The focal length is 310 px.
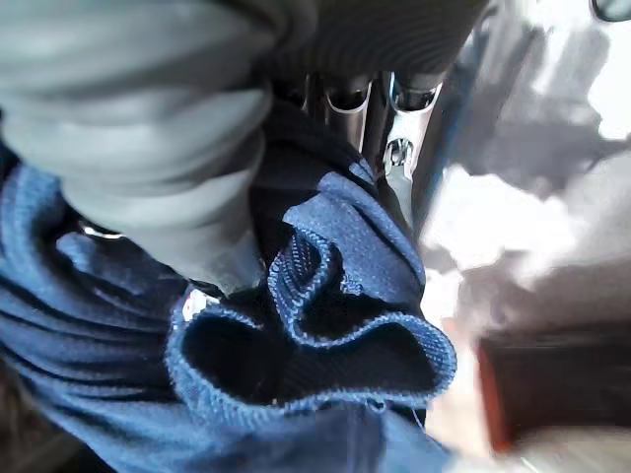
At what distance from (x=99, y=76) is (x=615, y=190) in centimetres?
52.5

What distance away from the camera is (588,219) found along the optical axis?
1.284ft

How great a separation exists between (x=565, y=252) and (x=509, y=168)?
13.4 cm

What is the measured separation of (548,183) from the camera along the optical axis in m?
0.400

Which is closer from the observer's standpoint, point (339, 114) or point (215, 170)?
point (215, 170)

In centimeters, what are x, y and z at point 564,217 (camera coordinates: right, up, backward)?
(34.1, 4.4, -40.3)

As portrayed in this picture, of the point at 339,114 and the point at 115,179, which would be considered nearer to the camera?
the point at 115,179

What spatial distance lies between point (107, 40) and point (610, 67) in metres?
0.520

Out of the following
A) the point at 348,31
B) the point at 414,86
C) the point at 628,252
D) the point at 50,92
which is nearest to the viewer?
the point at 50,92

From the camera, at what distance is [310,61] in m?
0.068

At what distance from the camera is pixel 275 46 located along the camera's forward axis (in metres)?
0.055

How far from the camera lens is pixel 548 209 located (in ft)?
1.338

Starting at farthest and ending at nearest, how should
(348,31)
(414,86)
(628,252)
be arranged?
(628,252)
(414,86)
(348,31)

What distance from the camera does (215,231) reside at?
6.6 cm

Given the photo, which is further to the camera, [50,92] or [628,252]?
[628,252]

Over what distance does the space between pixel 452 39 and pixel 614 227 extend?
469 mm

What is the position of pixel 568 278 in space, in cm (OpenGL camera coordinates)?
(36.1, -3.6, -42.0)

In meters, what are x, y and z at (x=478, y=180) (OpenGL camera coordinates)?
(0.242, 0.096, -0.425)

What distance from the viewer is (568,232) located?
406mm

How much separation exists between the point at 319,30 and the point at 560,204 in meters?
0.476

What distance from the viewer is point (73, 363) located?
8.4 cm

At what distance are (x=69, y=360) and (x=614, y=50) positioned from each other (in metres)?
0.552

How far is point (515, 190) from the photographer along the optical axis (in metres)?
0.417
